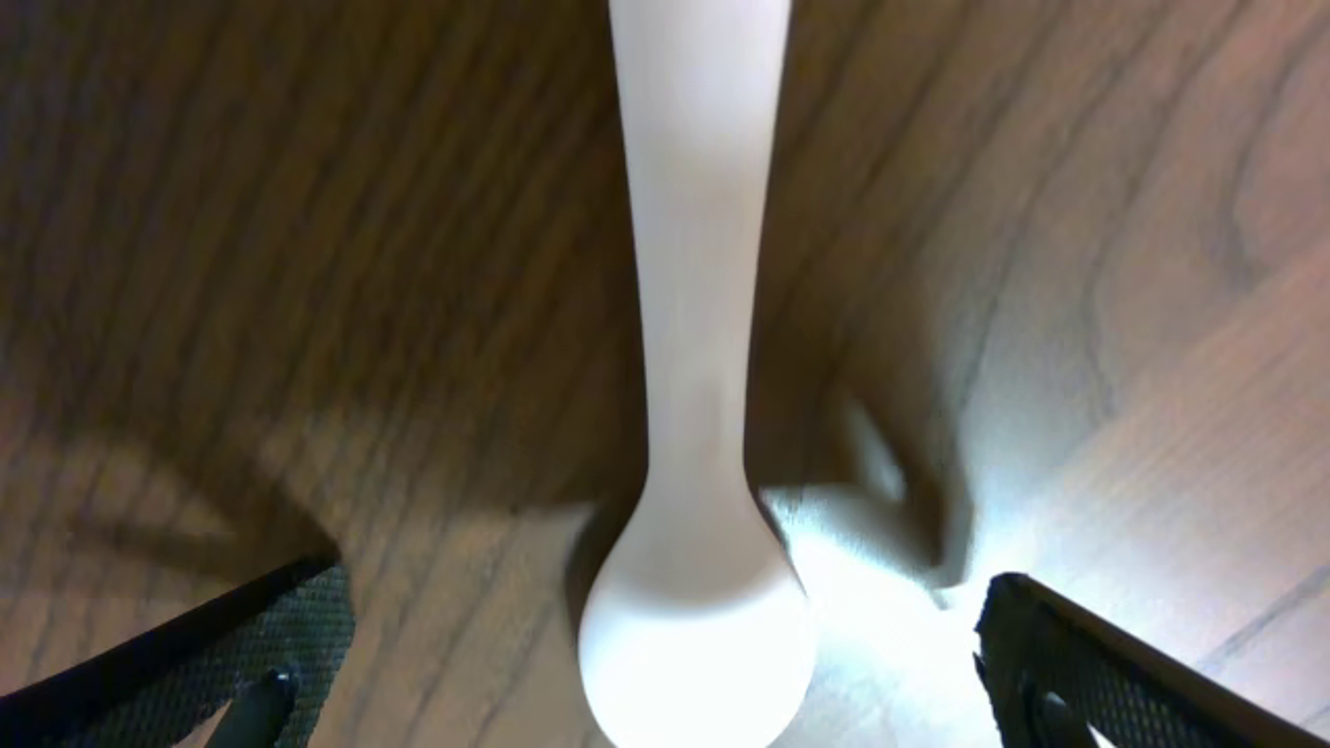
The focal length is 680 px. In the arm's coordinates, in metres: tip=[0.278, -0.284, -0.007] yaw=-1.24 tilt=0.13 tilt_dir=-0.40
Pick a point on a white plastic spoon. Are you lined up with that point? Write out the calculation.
White plastic spoon: pixel (699, 634)
Going straight down, the gripper lands at: (657, 618)
Gap right in the picture ≈ 0.005 m
Gap up in the picture ≈ 0.000 m
Picture right, in the arm's axes = (cos(yaw), sin(yaw)) = (cos(-1.24), sin(-1.24)) = (0.325, -0.946)
Picture up, in the arm's axes = (-sin(yaw), cos(yaw)) = (0.946, 0.325)
Move = gap right × picture right + gap up × picture up = 0.005 × (0.325, -0.946) + 0.000 × (0.946, 0.325) = (0.002, -0.005) m
Goal = tip + move = (0.278, -0.284) + (0.002, -0.005) = (0.280, -0.289) m
Length of the move = √(0.002² + (-0.005)²) = 0.005 m
Lined up (within 0.02 m)? 0.005 < 0.02, so yes
